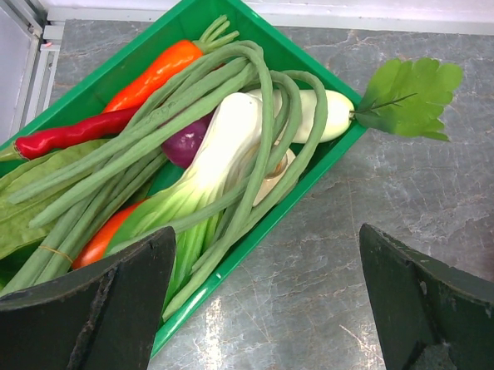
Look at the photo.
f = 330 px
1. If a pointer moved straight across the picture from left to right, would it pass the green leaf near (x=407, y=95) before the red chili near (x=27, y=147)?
no
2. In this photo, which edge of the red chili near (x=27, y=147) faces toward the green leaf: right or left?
right
